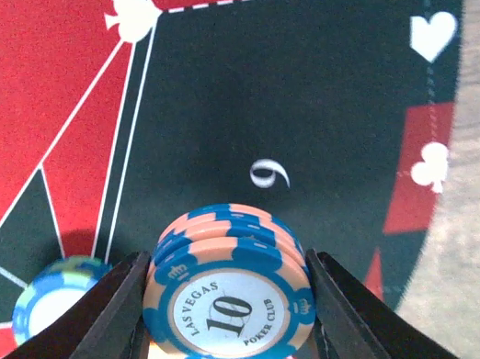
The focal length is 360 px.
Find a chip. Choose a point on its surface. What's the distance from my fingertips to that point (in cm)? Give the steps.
Where the fingertips would meet: at (227, 273), depth ≈ 9.5 cm
Chip: at (228, 300), depth ≈ 7.6 cm
Forward = object depth - fingertip depth = 7.6 - 9.5 = -1.9 cm
Right of the fingertips ≈ 0.0 cm
Down from the fingertips ≈ -0.1 cm
Total distance = √(forward² + right² + down²) = √((-1.9)² + 0.0² + (-0.1)²) = 1.9 cm
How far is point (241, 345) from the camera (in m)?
0.080
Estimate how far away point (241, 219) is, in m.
0.080
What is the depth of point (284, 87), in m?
0.116
